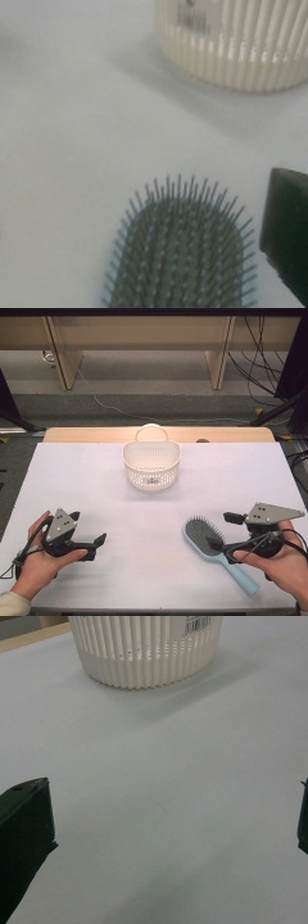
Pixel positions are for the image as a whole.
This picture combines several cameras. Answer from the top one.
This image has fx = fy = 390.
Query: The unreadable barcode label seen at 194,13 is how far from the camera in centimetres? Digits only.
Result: 29.3
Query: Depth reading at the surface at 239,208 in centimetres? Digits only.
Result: 25.1
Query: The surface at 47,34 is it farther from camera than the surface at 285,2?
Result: yes
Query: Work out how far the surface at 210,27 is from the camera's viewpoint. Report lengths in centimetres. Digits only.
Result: 29.4
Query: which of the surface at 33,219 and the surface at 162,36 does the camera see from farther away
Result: surface at 162,36
